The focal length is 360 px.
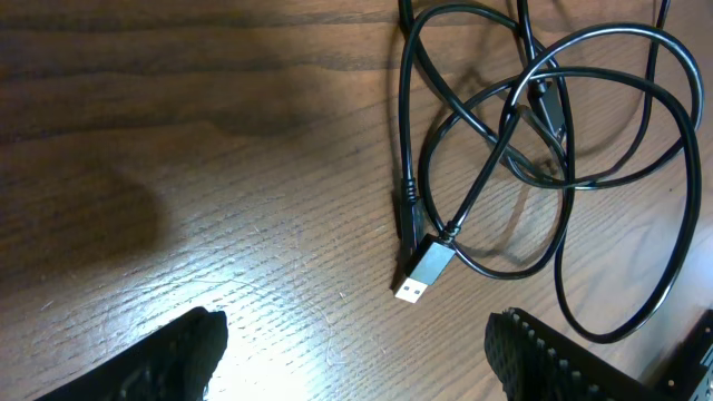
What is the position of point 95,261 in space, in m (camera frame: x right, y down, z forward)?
(-0.079, 0.018, 0.107)

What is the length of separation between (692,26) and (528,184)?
25.9cm

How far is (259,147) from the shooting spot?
5.05 inches

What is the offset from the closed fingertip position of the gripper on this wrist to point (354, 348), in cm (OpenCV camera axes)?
(-0.1, 3.3, 6.9)

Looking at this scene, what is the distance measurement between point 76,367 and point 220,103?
0.092 m

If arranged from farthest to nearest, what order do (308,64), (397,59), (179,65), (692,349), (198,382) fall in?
(692,349) → (397,59) → (308,64) → (179,65) → (198,382)

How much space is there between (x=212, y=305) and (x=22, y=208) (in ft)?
0.199

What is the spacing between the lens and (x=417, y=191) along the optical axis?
0.168 metres

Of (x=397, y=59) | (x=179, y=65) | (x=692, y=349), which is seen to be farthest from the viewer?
(x=692, y=349)

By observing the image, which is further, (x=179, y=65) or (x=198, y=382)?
(x=179, y=65)

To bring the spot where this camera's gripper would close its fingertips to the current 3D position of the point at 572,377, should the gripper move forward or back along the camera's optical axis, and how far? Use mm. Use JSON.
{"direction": "back", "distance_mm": 30}

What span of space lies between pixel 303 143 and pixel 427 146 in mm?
60

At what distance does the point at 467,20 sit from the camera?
172 mm

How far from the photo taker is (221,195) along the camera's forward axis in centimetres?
12.4

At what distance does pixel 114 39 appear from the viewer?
102mm

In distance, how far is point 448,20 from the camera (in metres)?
0.166

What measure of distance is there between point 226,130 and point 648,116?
1.044ft

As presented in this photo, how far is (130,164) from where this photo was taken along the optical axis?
0.108 m

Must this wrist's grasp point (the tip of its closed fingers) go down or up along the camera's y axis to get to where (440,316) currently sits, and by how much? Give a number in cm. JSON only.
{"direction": "down", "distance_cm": 2.8}

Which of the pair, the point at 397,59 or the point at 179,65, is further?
the point at 397,59

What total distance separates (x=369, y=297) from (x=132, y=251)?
9.6cm

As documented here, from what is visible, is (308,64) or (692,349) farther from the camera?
(692,349)

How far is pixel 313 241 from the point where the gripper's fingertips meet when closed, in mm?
56

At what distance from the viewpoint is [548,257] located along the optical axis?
0.230m

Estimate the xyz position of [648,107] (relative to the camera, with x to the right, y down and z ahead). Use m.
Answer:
(0.227, -0.073, 0.280)

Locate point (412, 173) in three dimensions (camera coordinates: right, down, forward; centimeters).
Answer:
(2.4, -1.2, 16.1)

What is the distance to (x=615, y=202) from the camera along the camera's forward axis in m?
0.281
